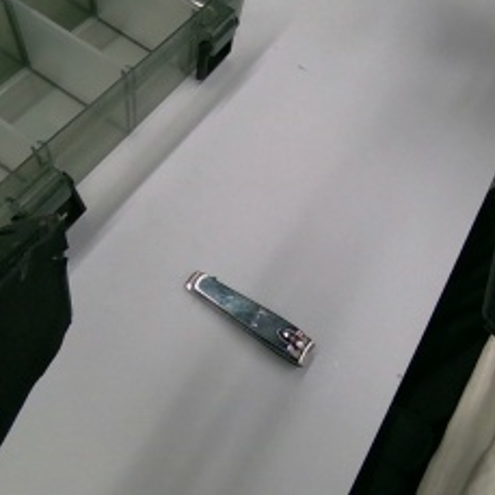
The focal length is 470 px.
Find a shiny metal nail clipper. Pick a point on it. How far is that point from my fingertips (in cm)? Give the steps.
Where the fingertips would meet: at (290, 244), depth ≈ 11.2 cm
Shiny metal nail clipper: at (284, 338), depth ≈ 18.6 cm
Forward = object depth - fingertip depth = 18.6 - 11.2 = 7.4 cm
Right of the fingertips ≈ 0.4 cm
Down from the fingertips ≈ 3.9 cm
Straight-line distance = √(forward² + right² + down²) = √(7.4² + 0.4² + 3.9²) = 8.4 cm
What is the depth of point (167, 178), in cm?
21.8
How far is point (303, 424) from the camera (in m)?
0.183
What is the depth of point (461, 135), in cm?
26.4
